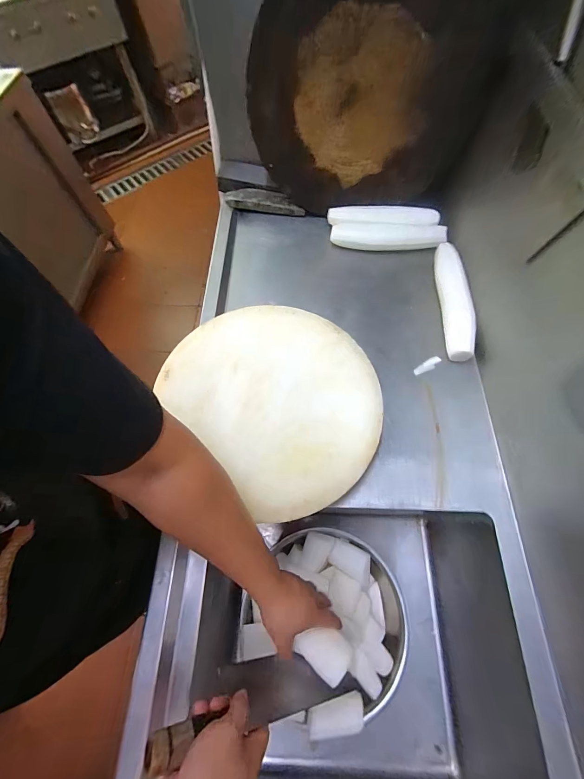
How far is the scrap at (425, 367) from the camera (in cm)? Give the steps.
Endpoints: (414, 374), (440, 358)
True span ≈ 6.2 cm
Apparent span = √((440 − 414)² + (374 − 358)²) = 31 px
Focal length ≈ 300 px
Depth = focal length × true span ÷ apparent span = 300 × 6.2 ÷ 31 = 60.0 cm
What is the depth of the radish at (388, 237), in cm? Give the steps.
Endpoints: (329, 236), (447, 239)
True span ≈ 27.8 cm
Apparent span = √((447 − 329)² + (239 − 236)²) = 118 px
Depth = focal length × true span ÷ apparent span = 300 × 27.8 ÷ 118 = 70.7 cm
